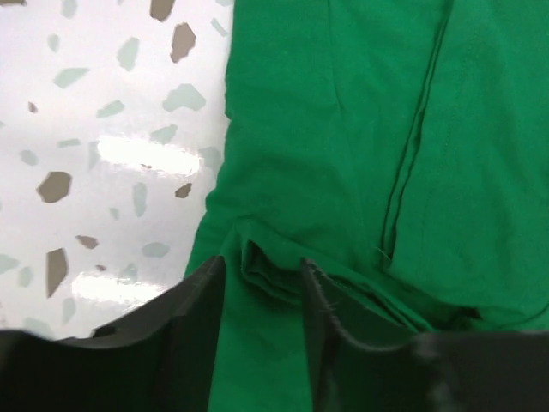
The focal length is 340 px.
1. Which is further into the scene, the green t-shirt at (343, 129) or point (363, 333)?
the green t-shirt at (343, 129)
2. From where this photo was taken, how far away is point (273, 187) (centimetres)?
around 16.7 cm
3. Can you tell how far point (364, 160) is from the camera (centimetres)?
around 17.8 cm
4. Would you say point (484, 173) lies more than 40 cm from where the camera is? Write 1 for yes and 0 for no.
0
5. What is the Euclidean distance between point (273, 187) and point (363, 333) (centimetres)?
around 10.6 cm
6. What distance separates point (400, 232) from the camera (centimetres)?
around 17.5 cm
